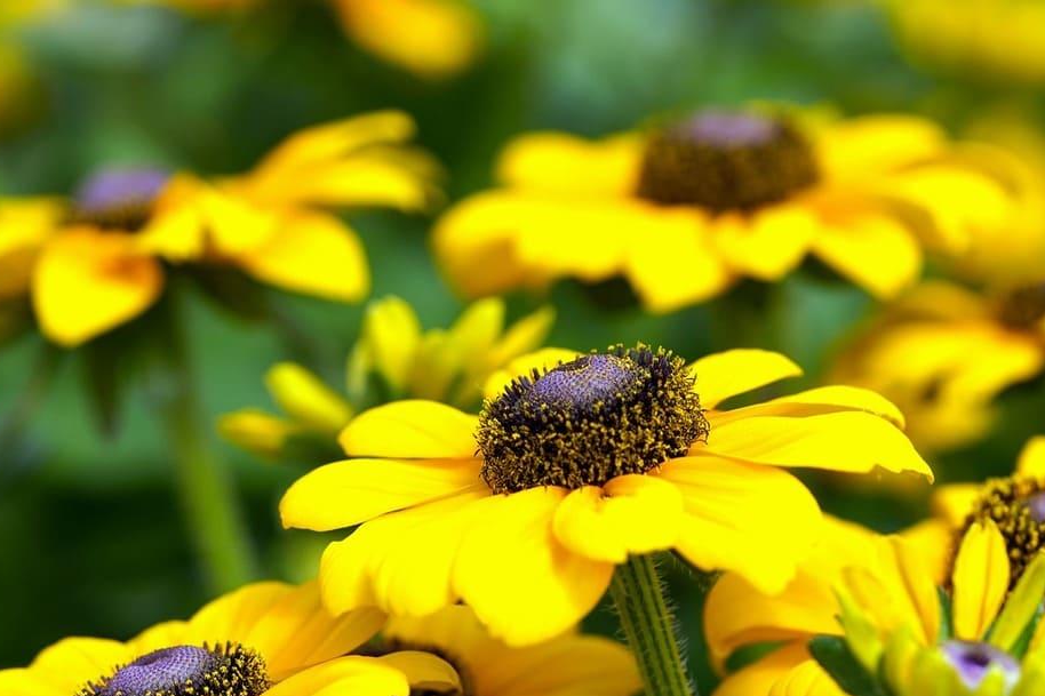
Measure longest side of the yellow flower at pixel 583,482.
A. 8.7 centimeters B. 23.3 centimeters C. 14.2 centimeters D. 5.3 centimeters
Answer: D
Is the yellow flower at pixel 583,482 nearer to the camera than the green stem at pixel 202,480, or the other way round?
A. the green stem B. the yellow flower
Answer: B
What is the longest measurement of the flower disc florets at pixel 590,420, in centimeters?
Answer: 1.9 centimeters
